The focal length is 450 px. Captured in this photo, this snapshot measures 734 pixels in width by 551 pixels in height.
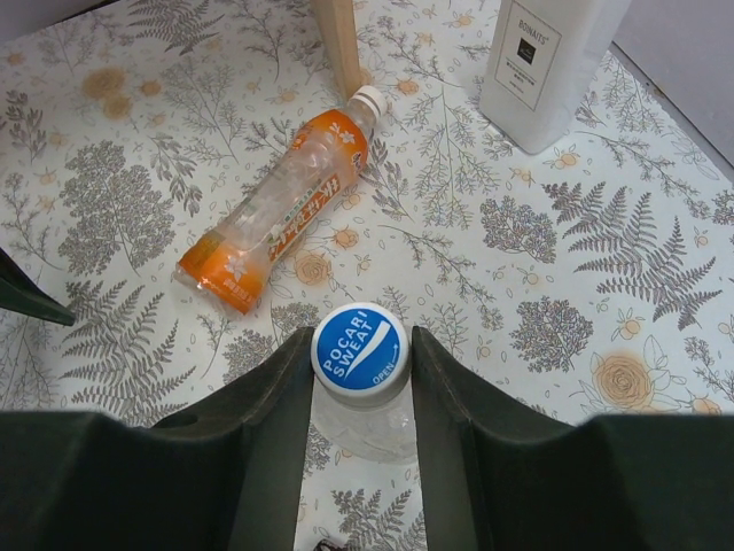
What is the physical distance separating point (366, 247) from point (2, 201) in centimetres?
35.1

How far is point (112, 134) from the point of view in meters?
0.443

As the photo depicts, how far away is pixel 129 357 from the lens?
1.174 feet

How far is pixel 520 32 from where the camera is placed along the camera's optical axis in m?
0.321

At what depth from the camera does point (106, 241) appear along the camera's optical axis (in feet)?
1.307

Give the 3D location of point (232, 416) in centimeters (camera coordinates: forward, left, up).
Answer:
(7.7, 2.3, -2.3)

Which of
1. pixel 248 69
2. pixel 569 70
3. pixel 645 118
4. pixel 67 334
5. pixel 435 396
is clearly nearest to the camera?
pixel 435 396

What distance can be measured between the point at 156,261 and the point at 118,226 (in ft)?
0.180

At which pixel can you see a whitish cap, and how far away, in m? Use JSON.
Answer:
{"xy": [367, 100], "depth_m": 0.379}

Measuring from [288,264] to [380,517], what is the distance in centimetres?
20.3

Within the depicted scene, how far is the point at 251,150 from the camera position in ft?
1.391

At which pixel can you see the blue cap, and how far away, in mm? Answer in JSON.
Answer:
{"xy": [360, 344], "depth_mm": 130}

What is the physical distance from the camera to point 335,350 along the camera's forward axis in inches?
5.12

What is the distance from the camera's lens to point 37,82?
1.568 feet

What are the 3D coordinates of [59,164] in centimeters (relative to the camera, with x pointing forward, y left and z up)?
(43.4, 30.1, 11.3)

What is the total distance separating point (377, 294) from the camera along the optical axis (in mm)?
363

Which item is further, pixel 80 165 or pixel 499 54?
pixel 80 165

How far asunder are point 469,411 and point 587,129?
409 mm

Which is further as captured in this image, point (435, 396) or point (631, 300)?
point (631, 300)
